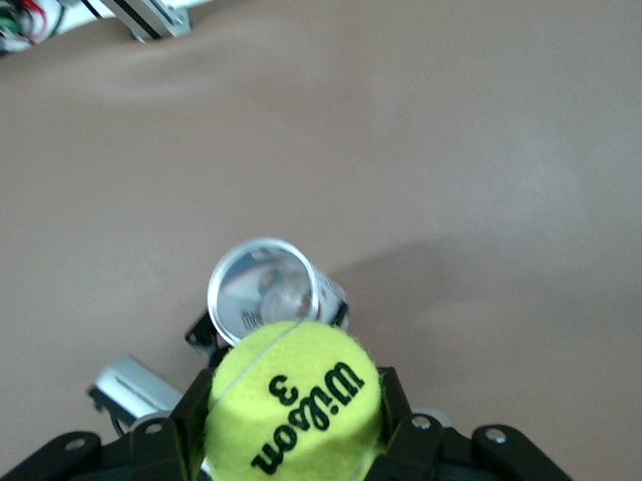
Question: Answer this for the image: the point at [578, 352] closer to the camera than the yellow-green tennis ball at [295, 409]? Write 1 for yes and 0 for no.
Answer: 0

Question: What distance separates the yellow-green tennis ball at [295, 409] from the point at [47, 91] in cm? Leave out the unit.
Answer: 60.0

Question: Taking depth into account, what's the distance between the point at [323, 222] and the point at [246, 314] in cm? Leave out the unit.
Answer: 20.2

